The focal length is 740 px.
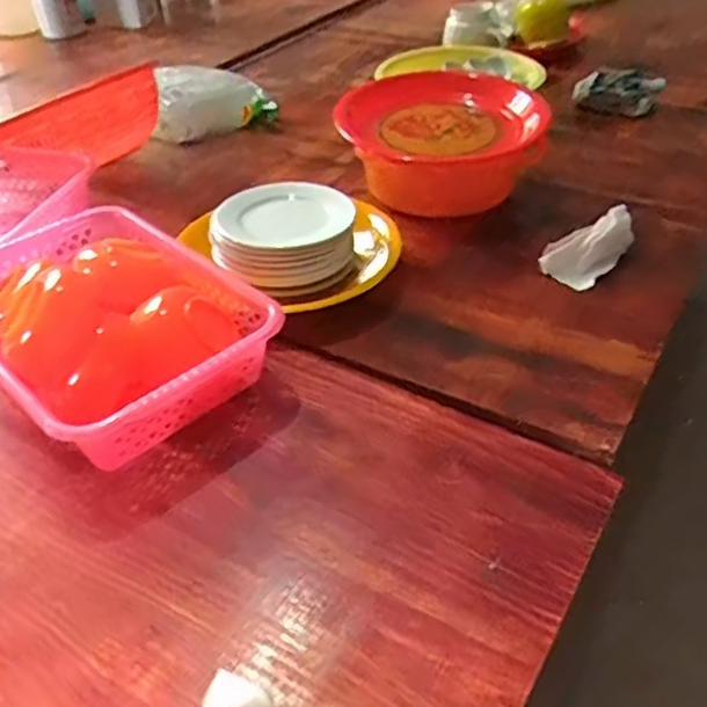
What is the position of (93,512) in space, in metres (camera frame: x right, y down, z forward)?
(-0.201, 0.123, 0.570)

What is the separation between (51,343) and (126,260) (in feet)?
0.37

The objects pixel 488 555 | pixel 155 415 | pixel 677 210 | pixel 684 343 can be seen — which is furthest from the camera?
pixel 677 210

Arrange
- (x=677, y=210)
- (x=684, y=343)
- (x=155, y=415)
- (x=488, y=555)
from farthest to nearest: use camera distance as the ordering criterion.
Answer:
(x=677, y=210), (x=684, y=343), (x=155, y=415), (x=488, y=555)

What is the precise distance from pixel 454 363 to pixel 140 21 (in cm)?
125.7

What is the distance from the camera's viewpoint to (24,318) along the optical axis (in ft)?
2.00

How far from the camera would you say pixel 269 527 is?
1.814 ft

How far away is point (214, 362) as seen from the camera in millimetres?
597

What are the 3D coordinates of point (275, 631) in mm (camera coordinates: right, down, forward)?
(-52, 185, 489)

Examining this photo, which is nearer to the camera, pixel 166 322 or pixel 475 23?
pixel 166 322

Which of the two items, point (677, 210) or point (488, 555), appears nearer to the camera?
point (488, 555)

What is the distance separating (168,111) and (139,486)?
0.69 m

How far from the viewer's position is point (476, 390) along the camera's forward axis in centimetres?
65.3

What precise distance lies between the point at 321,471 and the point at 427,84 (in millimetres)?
556

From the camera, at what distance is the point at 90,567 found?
20.84 inches

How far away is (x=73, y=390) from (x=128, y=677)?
0.763ft

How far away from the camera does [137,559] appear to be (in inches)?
21.01

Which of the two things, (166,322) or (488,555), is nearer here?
(488,555)

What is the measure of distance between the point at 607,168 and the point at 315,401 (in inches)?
24.03

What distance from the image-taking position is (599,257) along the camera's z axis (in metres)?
0.80

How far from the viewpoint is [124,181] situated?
3.507ft

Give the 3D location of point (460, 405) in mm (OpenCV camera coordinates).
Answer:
(94, 45, 645)

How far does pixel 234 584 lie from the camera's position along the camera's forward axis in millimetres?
515
